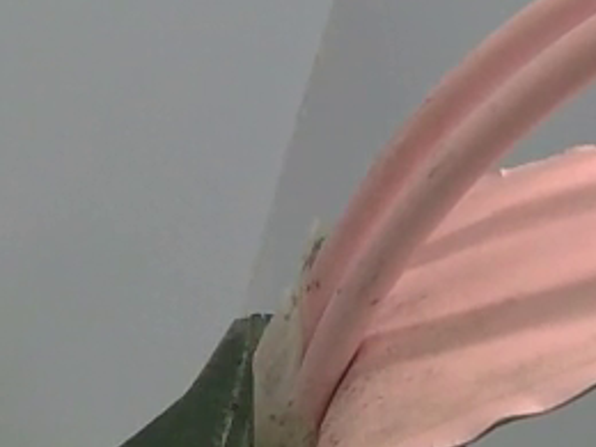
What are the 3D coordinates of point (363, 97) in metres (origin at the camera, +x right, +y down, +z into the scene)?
(0.051, -0.096, 0.686)

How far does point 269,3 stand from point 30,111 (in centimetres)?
19.0

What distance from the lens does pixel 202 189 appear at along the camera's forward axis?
0.668m

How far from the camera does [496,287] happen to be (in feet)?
0.302

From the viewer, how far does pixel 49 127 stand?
52.5 centimetres

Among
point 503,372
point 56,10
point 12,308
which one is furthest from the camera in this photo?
point 12,308

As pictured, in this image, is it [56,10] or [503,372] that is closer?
[503,372]

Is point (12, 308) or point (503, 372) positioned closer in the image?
point (503, 372)

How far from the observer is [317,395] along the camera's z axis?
96 millimetres

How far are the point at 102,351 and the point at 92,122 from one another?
18.8 cm

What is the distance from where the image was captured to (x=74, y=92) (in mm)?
526

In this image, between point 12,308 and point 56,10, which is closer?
point 56,10

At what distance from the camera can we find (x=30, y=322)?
581mm

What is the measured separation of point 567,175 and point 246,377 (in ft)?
0.147

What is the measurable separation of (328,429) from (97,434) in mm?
640

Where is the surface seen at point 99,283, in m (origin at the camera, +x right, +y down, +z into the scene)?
(-0.133, 0.040, 0.618)

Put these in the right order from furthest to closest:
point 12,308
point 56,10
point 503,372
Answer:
point 12,308 > point 56,10 > point 503,372

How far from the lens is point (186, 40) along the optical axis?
0.572 m

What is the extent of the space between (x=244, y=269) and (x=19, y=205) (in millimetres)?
276

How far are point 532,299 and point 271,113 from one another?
61.2 cm

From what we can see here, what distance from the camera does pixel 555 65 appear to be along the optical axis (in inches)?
3.40

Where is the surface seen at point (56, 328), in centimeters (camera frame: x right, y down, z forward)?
(-15.9, 7.0, 60.3)

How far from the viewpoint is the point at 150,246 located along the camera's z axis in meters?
0.649
